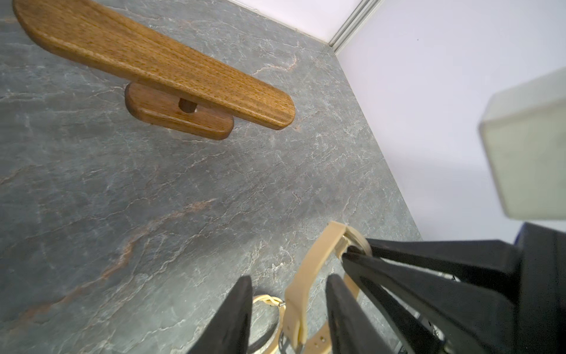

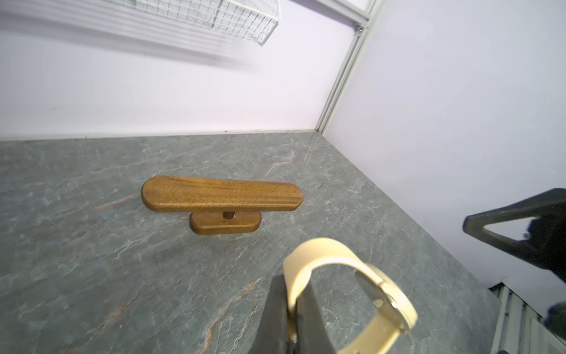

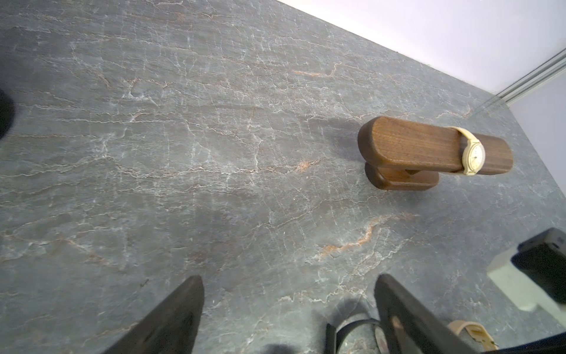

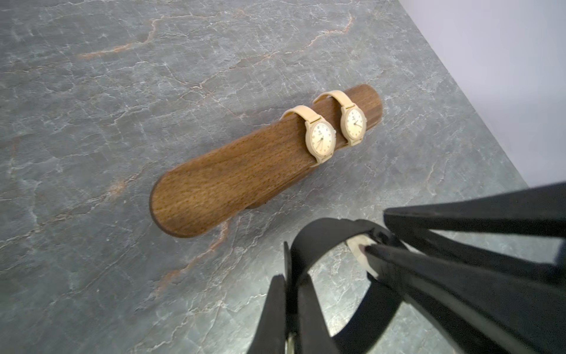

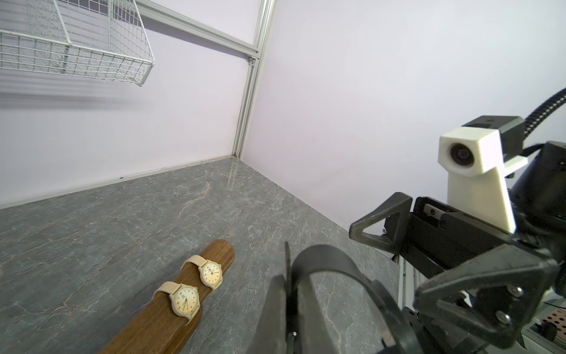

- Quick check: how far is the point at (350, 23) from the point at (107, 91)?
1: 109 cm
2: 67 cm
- 2
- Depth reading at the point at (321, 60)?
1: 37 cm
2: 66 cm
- 2
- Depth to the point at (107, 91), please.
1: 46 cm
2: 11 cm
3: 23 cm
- 1
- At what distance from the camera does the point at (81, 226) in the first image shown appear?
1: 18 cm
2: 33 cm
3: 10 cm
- 1
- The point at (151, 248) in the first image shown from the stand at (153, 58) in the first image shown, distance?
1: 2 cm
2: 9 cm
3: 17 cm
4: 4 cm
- 3
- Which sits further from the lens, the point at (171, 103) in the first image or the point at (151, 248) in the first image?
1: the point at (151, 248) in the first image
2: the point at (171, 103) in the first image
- 2
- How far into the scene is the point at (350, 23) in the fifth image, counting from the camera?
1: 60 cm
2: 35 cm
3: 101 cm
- 1
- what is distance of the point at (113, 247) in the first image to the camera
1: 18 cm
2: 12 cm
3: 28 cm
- 1
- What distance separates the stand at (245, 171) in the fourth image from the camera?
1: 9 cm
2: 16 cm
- 2
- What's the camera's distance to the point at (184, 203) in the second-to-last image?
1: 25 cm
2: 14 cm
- 2
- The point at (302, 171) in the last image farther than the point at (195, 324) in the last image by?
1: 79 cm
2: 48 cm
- 2
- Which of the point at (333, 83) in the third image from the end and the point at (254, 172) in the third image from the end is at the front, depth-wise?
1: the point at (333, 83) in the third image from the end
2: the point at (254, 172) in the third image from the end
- 2
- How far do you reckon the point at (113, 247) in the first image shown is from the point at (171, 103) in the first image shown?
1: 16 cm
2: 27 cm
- 1
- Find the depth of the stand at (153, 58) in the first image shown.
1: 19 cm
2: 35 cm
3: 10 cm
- 1
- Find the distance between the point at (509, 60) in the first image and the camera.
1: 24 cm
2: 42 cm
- 2
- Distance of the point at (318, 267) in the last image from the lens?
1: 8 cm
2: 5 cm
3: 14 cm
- 1
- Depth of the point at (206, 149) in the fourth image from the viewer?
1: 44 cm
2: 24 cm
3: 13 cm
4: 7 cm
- 2
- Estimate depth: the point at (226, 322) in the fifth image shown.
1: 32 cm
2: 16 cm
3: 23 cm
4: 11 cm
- 1
